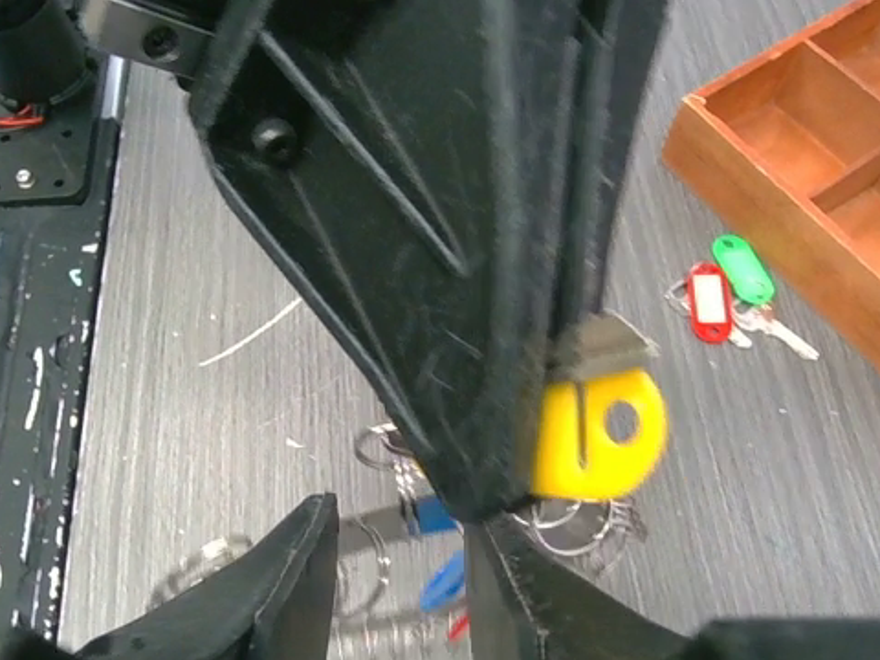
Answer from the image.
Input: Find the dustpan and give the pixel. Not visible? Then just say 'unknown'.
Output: unknown
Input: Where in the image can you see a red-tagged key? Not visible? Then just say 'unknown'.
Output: column 708, row 308
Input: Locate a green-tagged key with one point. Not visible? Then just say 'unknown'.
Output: column 737, row 268
